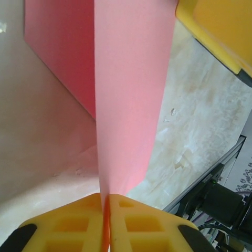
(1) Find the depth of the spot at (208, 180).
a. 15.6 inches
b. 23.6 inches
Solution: a. 15.6 inches
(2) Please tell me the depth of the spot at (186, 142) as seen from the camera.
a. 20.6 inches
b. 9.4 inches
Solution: b. 9.4 inches
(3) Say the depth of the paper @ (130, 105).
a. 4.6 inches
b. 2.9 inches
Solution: a. 4.6 inches
